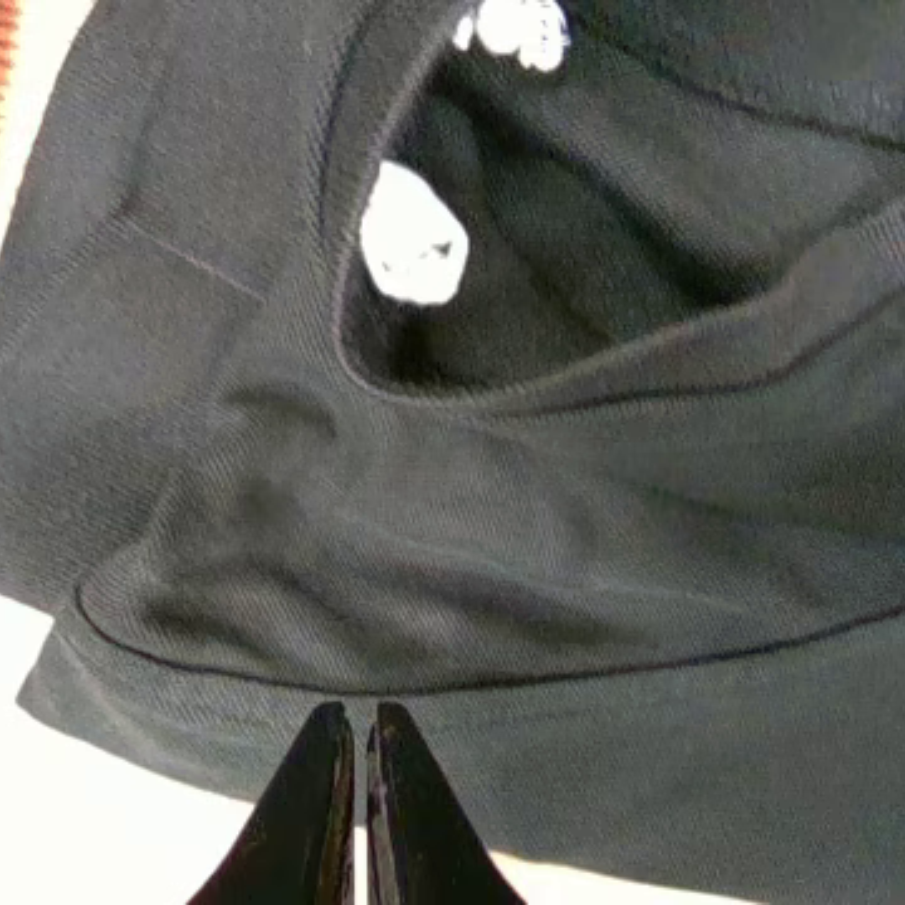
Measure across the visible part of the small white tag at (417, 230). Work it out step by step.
Physical size ≈ 1.6 cm
Opposite edges: (395, 296), (431, 189)
Size in pixels = √((431 − 395)² + (296 − 189)²) = 113 px
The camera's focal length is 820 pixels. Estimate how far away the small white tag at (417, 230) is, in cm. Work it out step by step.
Depth = focal length × physical size ÷ size in pixels = 820 × 1.6 ÷ 113 = 11.6 cm
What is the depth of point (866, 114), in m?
0.133
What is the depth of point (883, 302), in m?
0.133
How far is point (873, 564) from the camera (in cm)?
14.6
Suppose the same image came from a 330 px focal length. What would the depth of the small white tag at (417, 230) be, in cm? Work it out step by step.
Depth = focal length × physical size ÷ size in pixels = 330 × 1.6 ÷ 113 = 4.7 cm
